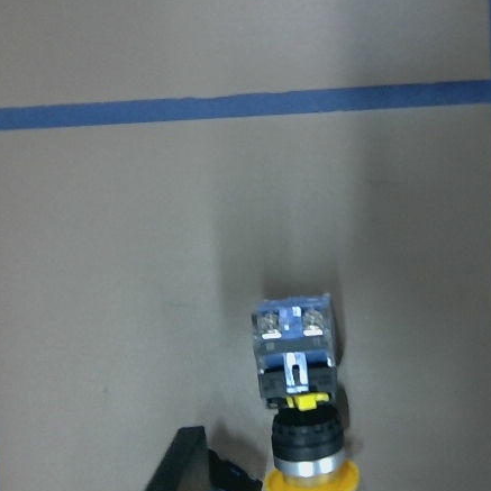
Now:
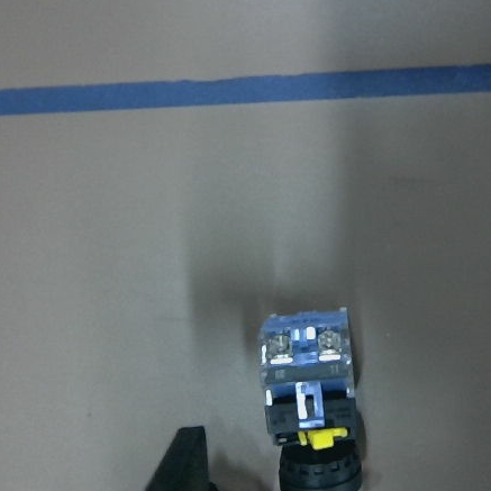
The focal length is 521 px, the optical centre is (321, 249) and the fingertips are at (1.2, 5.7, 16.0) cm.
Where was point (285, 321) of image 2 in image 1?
[276, 304]
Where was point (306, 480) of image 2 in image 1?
[293, 440]
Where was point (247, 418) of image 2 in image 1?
[244, 392]
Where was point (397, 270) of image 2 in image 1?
[375, 260]
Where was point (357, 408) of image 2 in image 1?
[339, 380]
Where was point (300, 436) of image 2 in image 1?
[288, 400]
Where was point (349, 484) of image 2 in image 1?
[332, 444]
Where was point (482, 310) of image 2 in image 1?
[450, 295]
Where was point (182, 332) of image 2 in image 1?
[187, 316]
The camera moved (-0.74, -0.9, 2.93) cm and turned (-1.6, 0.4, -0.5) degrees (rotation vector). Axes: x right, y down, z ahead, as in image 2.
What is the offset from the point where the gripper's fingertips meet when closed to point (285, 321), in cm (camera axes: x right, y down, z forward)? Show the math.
Match in image 1: (276, 304)
Lens distortion: small
With the camera's turn undone = (276, 304) rotated by (1.6, -0.4, 0.5) degrees = (272, 289)
Shift in y = 289 - 321 = -32 px
Pixels from centre = 289 - 249 = 40 px
Depth = (focal length * move down - pixels from centre * move ahead) / shift = (521 * (-0.9) - 40 * 2.93) / (-32) = (-468.9 - 117.2) / (-32) = -586.1 / (-32) = 18.3 cm
Right of the camera = (x - centre x) * depth / focal length = (285 - 321) * 18.3 / 521 = -1.3 cm
Down from the camera = (y - centre y) * depth / focal length = (321 - 249) * 18.3 / 521 = 2.5 cm
From the fingertips = (right, down, depth) - fingertips = (-1.3, 2.5, 18.3) - (1.2, 5.7, 16.0) = (-2.5, -3.2, 2.3) cm
Between the fingers? no
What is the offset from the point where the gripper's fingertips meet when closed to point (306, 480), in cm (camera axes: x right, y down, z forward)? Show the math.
Match in image 1: (293, 440)
Lens distortion: small
With the camera's turn undone = (293, 440) rotated by (1.6, -0.4, 0.5) degrees = (288, 423)
Shift in y = 423 - 480 = -57 px
Pixels from centre = 423 - 249 = 174 px
Depth = (focal length * move down - pixels from centre * move ahead) / shift = (521 * (-0.9) - 174 * 2.93) / (-57) = (-468.9 - 509.82) / (-57) = -978.72 / (-57) = 17.2 cm
Right of the camera = (x - centre x) * depth / focal length = (306 - 321) * 17.2 / 521 = -0.5 cm
Down from the camera = (y - centre y) * depth / focal length = (480 - 249) * 17.2 / 521 = 7.6 cm
From the fingertips = (right, down, depth) - fingertips = (-0.5, 7.6, 17.2) - (1.2, 5.7, 16.0) = (-1.7, 1.9, 1.2) cm
Between the fingers? no
